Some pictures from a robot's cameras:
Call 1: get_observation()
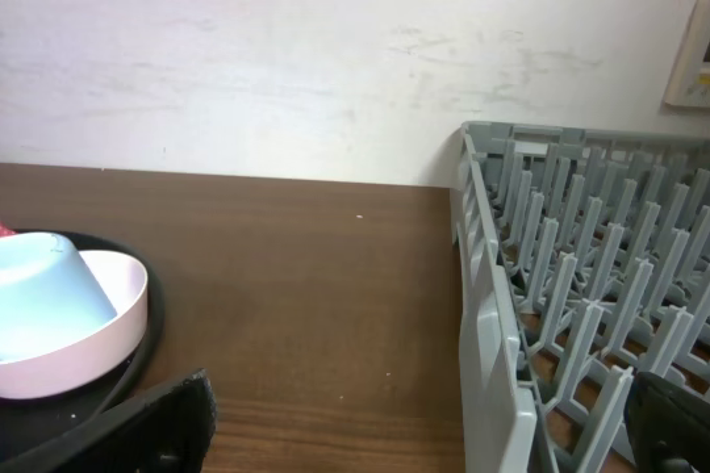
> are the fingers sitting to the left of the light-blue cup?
no
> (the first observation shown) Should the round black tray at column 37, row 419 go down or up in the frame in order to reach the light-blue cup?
up
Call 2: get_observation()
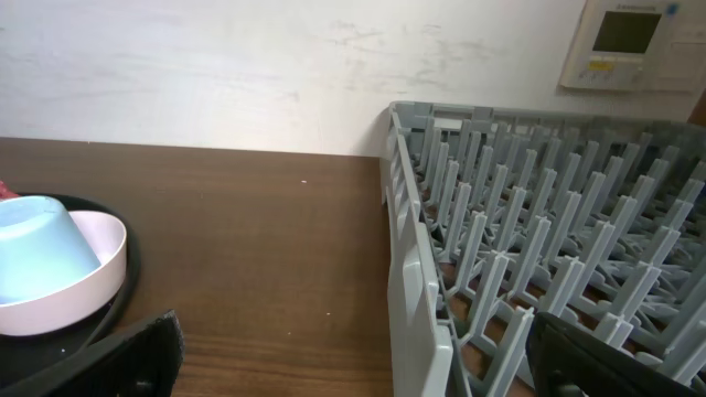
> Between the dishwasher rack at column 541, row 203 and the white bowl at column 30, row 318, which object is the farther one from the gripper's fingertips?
the dishwasher rack
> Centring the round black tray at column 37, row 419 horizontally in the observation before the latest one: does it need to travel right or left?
right
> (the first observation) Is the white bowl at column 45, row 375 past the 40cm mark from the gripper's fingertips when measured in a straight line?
no
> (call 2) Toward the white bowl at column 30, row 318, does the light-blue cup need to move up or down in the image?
down
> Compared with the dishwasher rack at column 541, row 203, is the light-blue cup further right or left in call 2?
left
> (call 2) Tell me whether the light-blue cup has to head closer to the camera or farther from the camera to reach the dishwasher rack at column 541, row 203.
farther
